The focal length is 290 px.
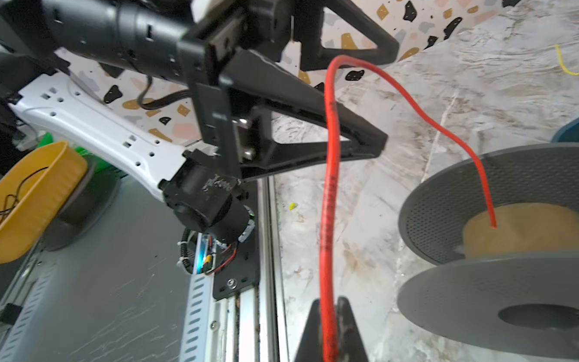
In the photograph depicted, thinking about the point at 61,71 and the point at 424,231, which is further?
the point at 61,71

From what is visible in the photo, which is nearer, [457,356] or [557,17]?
[457,356]

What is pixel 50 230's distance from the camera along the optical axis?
77.7 cm

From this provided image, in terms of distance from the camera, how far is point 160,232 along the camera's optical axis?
60.1 cm

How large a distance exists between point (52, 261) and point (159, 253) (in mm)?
300

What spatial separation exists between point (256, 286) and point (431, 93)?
41.9 centimetres

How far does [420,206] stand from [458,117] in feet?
0.937

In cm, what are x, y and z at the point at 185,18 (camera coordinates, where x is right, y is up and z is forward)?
(-5.5, 8.3, 15.9)

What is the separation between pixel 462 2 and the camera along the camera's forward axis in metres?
0.571

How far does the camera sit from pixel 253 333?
0.402m

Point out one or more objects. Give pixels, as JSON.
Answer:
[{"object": "yellow bowl", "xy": [11, 205]}, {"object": "thin red cable", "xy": [328, 205]}]

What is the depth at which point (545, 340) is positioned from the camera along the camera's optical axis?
0.218 meters

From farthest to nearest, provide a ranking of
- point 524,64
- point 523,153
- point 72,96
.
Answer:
point 524,64, point 72,96, point 523,153

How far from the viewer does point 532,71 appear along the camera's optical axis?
417 millimetres

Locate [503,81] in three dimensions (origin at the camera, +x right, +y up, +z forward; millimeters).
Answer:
(361, 156, 433)

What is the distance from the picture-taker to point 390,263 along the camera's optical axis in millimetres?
366

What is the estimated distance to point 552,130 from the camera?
0.353 metres

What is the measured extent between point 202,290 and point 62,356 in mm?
243
